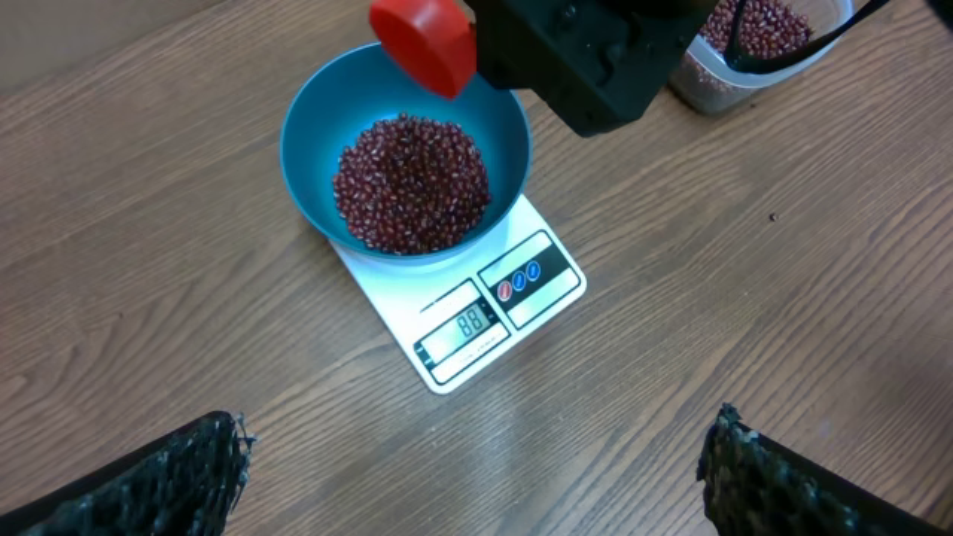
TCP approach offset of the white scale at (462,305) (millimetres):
254
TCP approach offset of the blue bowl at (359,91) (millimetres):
317
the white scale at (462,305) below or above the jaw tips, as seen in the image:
above
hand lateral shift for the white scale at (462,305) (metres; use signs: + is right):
-0.012
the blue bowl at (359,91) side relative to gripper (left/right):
left
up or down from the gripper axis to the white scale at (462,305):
down
